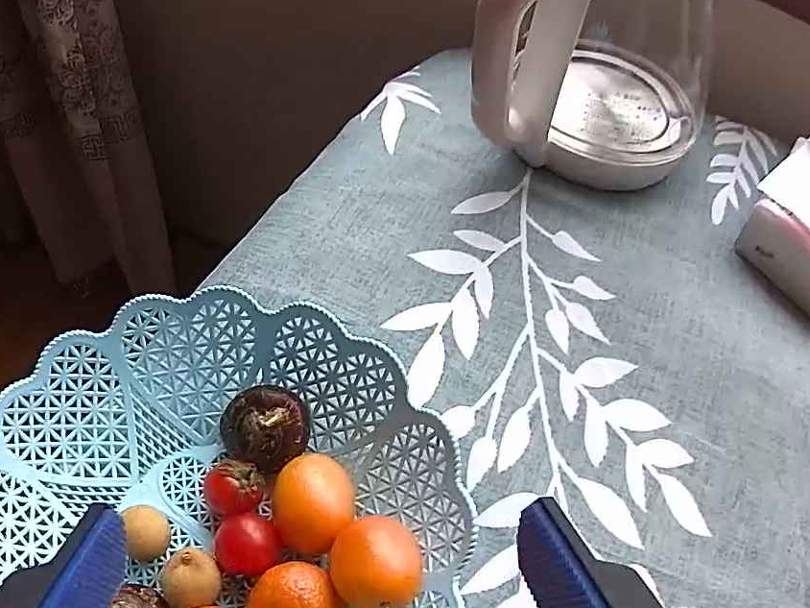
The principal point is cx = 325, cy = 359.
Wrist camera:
Query: In centimetres, what is the displacement from the camera's optical center to the white tissue pack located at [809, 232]? Use the axes x forward, y left, z up.
Result: (27.8, -31.2, 7.4)
